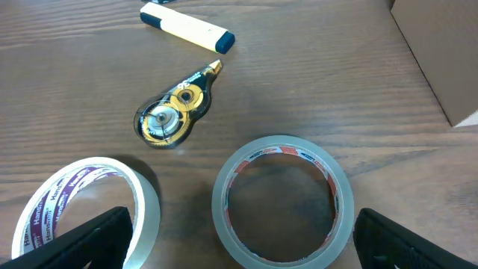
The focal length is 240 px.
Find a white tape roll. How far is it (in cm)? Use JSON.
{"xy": [278, 144], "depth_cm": 18.0}
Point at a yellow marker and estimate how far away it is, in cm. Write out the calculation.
Location: (202, 33)
Edges: (183, 38), (190, 16)
Size in the image = √((190 − 183)² + (38 − 16)²) = 23 px
Real size ≈ 2.5 cm
Distance from the camera = focal length × real size / size in the image = 240 × 2.5 / 23 = 26.1 cm
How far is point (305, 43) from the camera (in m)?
0.236
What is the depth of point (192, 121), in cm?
20.8
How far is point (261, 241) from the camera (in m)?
0.163
